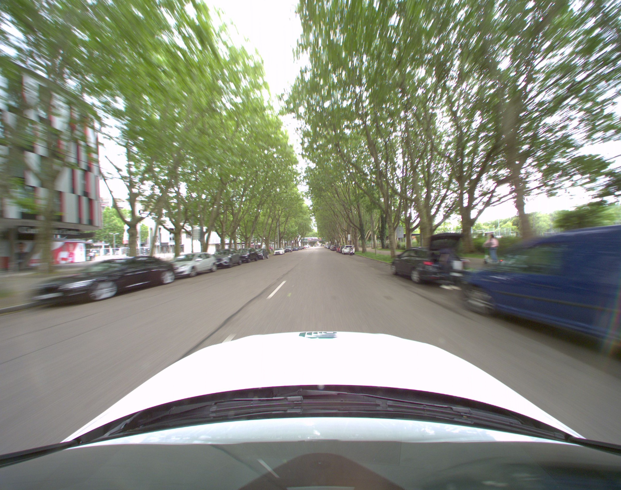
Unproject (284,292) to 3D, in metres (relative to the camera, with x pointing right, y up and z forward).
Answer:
(-1.02, -1.57, 7.62)

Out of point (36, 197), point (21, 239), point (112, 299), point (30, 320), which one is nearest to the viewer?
point (30, 320)

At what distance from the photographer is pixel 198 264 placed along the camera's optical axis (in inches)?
566

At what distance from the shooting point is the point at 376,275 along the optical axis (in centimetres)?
1155

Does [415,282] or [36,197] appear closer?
[415,282]

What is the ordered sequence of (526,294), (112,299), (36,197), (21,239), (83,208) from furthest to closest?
(21,239) → (83,208) → (36,197) → (112,299) → (526,294)

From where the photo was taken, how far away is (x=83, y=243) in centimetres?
3907

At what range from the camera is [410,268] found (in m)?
9.59

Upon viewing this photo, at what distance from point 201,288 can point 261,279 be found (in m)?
2.62

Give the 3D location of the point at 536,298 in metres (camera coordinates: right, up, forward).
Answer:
(3.77, -0.92, 3.94)

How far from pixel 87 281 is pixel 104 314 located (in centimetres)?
286

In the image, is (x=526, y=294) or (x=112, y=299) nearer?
(x=526, y=294)

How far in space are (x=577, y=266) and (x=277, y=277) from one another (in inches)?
384

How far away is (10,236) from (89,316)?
107 ft

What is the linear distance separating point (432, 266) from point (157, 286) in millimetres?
11761

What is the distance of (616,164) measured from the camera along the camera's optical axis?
15394 mm

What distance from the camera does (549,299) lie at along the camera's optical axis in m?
3.75

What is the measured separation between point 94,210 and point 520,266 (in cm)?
3767

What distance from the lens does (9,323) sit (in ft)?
17.9

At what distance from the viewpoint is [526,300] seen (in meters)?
4.10

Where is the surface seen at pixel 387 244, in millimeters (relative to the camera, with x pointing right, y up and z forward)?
(16031, -283, 51676)

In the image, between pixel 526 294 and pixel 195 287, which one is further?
pixel 195 287

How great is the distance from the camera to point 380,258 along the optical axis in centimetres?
2322
